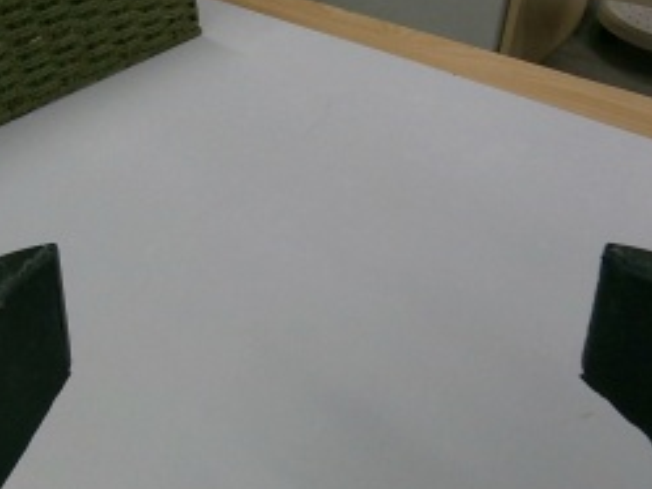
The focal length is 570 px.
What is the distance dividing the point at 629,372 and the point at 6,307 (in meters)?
0.089

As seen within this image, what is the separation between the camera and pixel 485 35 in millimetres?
1494

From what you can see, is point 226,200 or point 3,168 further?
point 3,168

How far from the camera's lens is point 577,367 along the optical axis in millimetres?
260

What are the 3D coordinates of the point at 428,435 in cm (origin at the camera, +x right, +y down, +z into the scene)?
(4.0, 7.7, 23.5)

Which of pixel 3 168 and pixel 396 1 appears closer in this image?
pixel 3 168

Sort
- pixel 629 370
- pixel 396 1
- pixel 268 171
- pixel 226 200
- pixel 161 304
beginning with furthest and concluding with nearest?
1. pixel 396 1
2. pixel 268 171
3. pixel 226 200
4. pixel 161 304
5. pixel 629 370

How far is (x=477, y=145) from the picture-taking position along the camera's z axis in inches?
15.00

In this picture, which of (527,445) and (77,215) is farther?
(77,215)

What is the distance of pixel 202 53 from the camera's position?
0.481 metres

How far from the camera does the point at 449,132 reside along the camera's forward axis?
393 millimetres

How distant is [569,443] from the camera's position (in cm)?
23.4

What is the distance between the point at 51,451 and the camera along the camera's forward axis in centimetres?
22.4

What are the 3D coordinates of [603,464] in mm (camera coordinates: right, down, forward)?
(105, 84, 229)

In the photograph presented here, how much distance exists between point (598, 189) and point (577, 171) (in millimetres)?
19

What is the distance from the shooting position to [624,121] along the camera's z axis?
1.419 feet

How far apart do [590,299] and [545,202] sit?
0.073 metres

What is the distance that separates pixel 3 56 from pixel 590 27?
6.454 feet

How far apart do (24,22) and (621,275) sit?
16.54 inches

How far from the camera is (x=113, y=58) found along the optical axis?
44.6cm

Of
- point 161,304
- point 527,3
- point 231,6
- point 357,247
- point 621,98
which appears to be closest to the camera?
point 161,304

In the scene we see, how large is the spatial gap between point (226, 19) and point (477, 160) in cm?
29.9

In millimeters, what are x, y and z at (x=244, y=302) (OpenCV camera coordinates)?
(-41, 29, 282)
